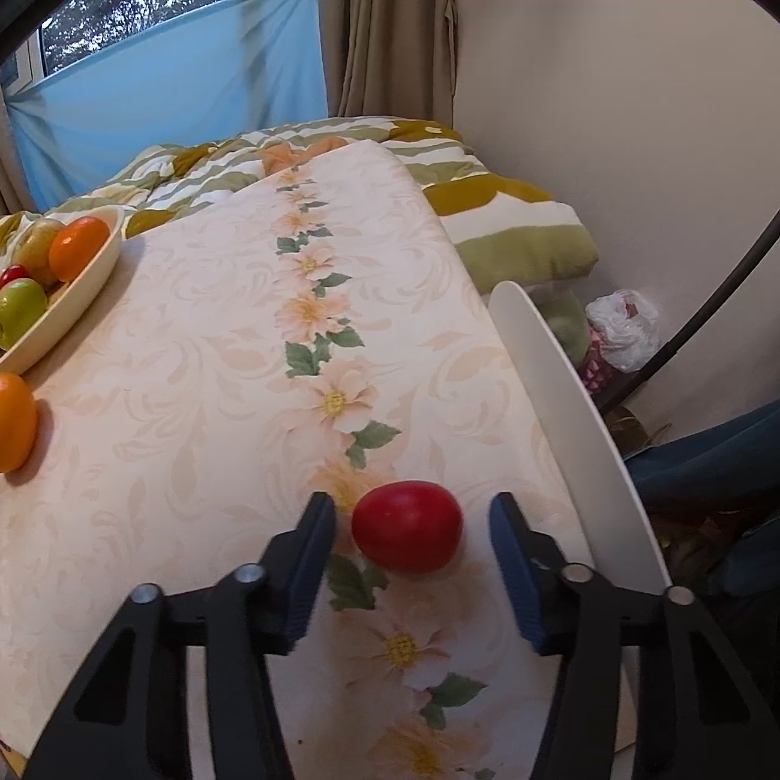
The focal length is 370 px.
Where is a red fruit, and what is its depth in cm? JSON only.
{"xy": [407, 526], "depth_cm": 10.3}
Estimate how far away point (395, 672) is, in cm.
9.7
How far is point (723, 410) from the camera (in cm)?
44.3
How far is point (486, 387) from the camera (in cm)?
14.6
